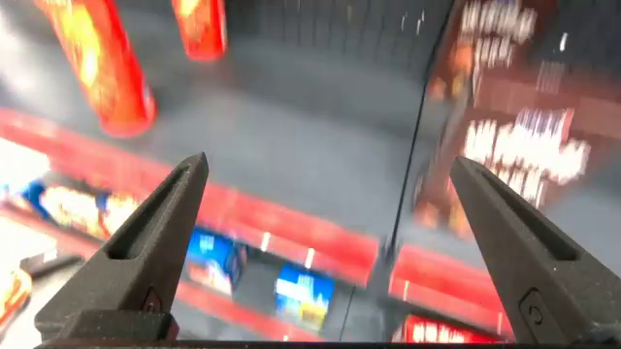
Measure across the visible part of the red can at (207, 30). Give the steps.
Real size ≈ 6.4 cm
Opposite edges: (179, 30), (225, 30)
Size in the image = 225 − 179 = 46 px
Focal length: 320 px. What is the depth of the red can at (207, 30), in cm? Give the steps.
Distance from the camera = focal length × real size ÷ size in the image = 320 × 6.4 ÷ 46 = 44.5 cm
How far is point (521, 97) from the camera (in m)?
0.218
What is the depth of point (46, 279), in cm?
104.9
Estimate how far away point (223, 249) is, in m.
0.576
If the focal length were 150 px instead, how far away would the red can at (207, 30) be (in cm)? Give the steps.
Distance from the camera = focal length × real size ÷ size in the image = 150 × 6.4 ÷ 46 = 20.9 cm
